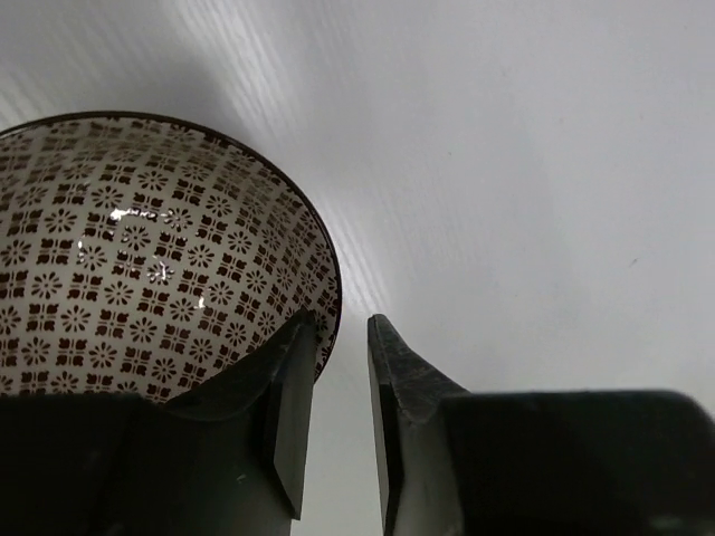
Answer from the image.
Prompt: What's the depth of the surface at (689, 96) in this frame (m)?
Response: 0.238 meters

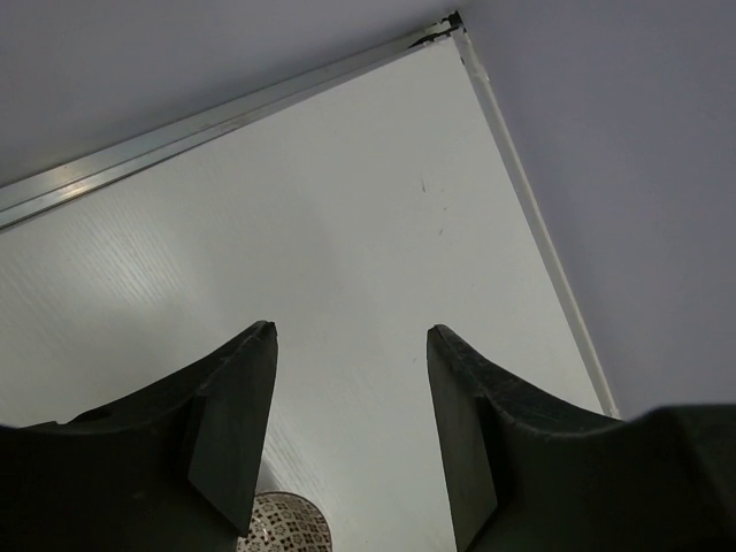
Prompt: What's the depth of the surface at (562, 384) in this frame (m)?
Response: 0.605 meters

